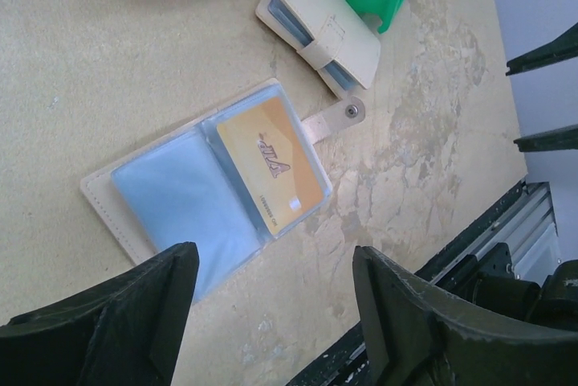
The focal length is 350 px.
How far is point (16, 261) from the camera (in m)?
0.175
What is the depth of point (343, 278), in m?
0.310
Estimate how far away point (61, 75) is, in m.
0.189
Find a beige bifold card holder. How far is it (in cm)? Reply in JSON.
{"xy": [224, 182], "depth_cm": 22.9}
